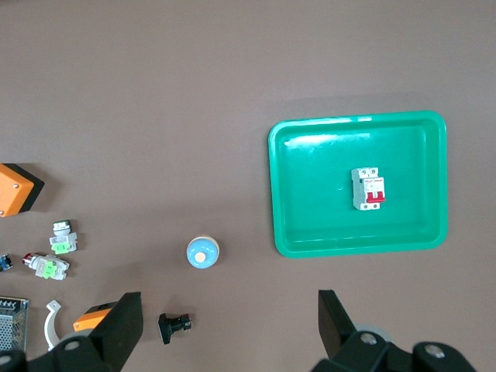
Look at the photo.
From the viewpoint of this photo, the tray is 60 centimetres away.
Measured across, the tray comes to 33 centimetres.
